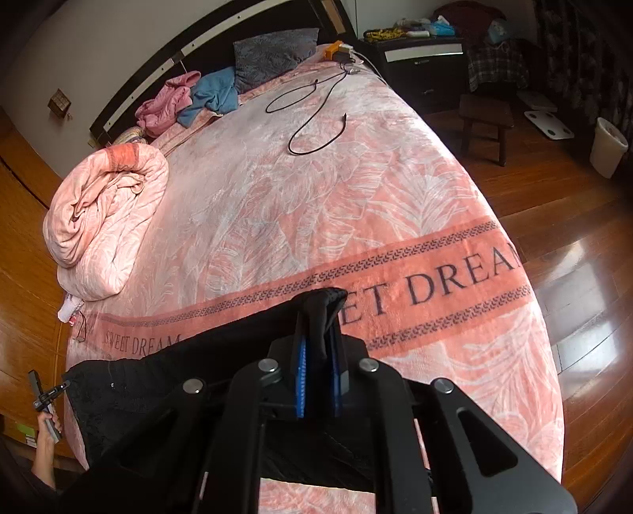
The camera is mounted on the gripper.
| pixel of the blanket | 317,198 |
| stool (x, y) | 488,119 |
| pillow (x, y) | 273,55 |
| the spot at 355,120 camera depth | 514 mm. |
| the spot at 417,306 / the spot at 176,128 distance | 1330 mm. |
